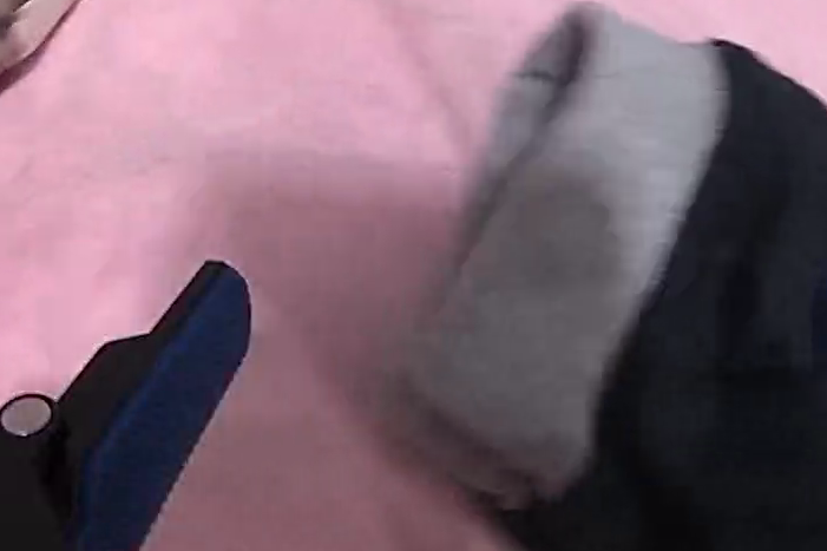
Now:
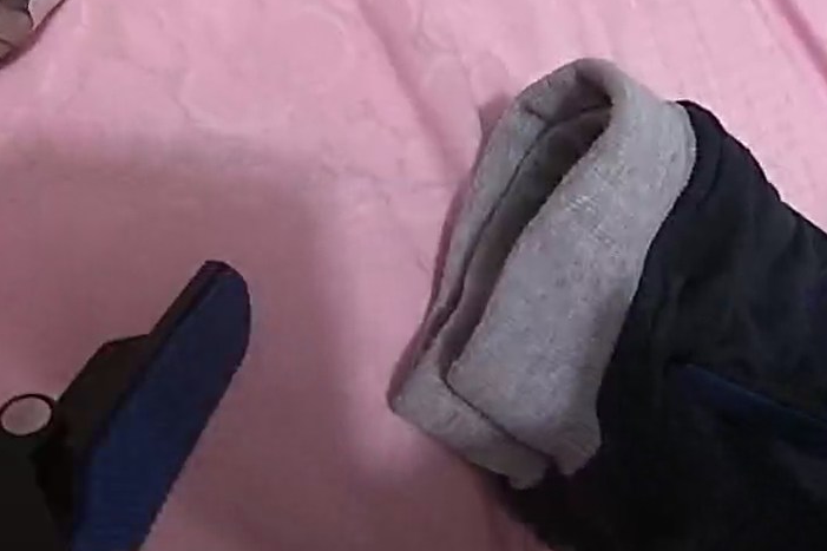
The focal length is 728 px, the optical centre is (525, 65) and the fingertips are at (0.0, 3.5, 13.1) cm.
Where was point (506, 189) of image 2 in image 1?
[516, 161]
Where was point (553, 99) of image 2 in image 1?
[559, 59]
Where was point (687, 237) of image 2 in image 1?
[728, 201]
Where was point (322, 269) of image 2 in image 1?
[326, 260]
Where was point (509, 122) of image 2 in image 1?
[513, 88]
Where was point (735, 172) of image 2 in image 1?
[787, 120]
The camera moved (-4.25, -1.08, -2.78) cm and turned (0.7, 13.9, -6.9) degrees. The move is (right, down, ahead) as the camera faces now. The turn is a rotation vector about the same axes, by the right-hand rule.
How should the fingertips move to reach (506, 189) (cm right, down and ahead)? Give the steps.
Same point in image 1: (516, 161)
Lens distortion: small
Without the rotation = (516, 161) rotated by (-0.7, -13.9, 6.9) degrees = (323, 161)
Shift in x = 323 - 506 = -183 px
Pixels from centre = 323 - 525 = -202 px
Depth = (focal length × move right - pixels from centre × move ahead) / shift = (728 × (-4.25) - (-202) × (-2.78)) / (-183) = (-3094 - 561.56) / (-183) = -3655.56 / (-183) = 20.0 cm
Right of the camera = (x - centre x) × depth / focal length = (506 - 525) × 20.0 / 728 = -0.5 cm
Down from the camera = (y - centre y) × depth / focal length = (189 - 65) × 20.0 / 728 = 3.4 cm
Offset = (right, down, depth) - fingertips = (-0.5, 3.4, 20.0) - (0.0, 3.5, 13.1) = (-0.5, -0.1, 6.9) cm
Between the fingers? no
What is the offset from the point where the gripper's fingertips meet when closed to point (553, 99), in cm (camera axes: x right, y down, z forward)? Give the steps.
Same point in image 1: (559, 59)
Lens distortion: small
Without the rotation = (559, 59) rotated by (-0.7, -13.9, 6.9) degrees = (381, 61)
Shift in x = 381 - 553 = -172 px
Pixels from centre = 381 - 525 = -144 px
Depth = (focal length × move right - pixels from centre × move ahead) / shift = (728 × (-4.25) - (-144) × (-2.78)) / (-172) = (-3094 - 400.32) / (-172) = -3494.32 / (-172) = 20.3 cm
Right of the camera = (x - centre x) × depth / focal length = (553 - 525) × 20.3 / 728 = 0.8 cm
Down from the camera = (y - centre y) × depth / focal length = (99 - 65) × 20.3 / 728 = 0.9 cm
Offset = (right, down, depth) - fingertips = (0.8, 0.9, 20.3) - (0.0, 3.5, 13.1) = (0.8, -2.6, 7.2) cm
Between the fingers? no
